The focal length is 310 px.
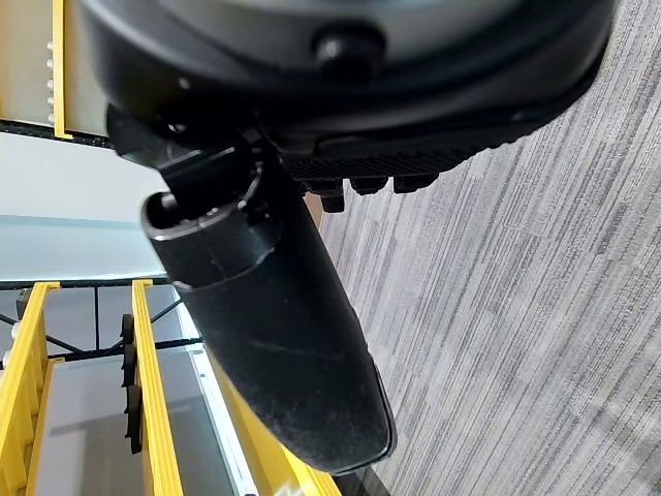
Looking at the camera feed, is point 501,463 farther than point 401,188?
Yes

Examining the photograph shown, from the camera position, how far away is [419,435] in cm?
85.0

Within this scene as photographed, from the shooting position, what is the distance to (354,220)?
110.9cm

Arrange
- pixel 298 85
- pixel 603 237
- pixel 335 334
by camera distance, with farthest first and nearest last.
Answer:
pixel 603 237
pixel 335 334
pixel 298 85

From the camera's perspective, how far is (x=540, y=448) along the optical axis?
0.608 m

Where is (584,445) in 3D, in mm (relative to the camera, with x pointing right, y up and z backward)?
(445, -332, -547)

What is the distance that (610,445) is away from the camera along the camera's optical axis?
1.690 ft

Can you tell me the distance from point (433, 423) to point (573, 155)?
684 millimetres

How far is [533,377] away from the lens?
24.38 inches

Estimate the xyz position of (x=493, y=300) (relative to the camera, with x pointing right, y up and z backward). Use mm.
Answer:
(356, -94, -688)

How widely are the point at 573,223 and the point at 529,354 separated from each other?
26.6cm

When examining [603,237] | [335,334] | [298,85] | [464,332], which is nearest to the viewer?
[298,85]

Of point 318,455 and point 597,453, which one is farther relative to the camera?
point 597,453

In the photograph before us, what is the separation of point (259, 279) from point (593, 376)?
694 millimetres

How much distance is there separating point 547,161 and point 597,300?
0.266 meters

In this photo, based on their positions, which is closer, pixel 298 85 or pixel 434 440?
pixel 298 85

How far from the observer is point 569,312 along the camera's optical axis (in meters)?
0.568

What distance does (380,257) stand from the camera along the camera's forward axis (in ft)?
3.244

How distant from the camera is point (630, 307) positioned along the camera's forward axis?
0.499 meters

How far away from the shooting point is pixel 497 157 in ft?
2.236

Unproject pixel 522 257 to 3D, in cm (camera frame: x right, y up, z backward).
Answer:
(38.8, -0.1, -63.7)

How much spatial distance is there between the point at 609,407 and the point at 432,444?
1.412 ft
